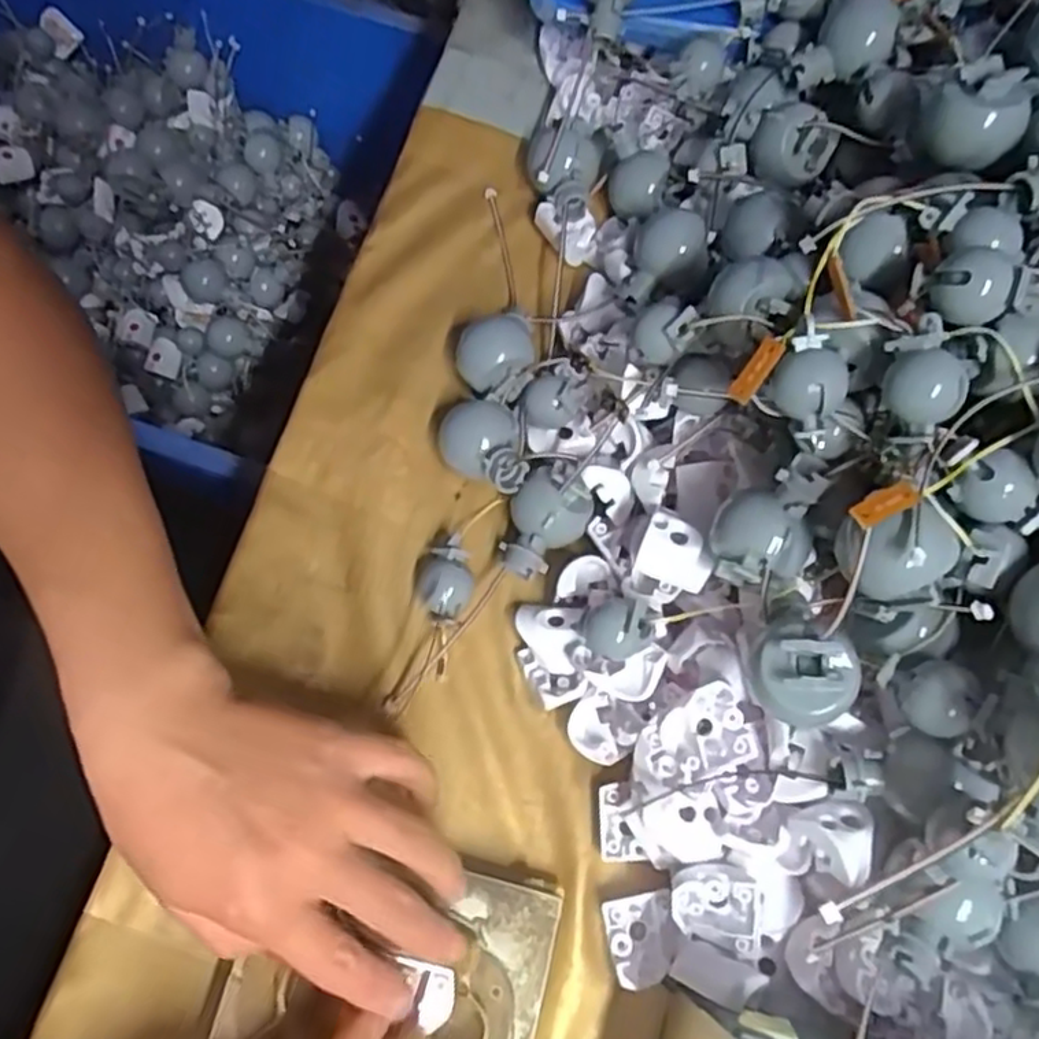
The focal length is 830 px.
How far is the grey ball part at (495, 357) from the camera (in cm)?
39.2
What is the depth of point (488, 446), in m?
0.368
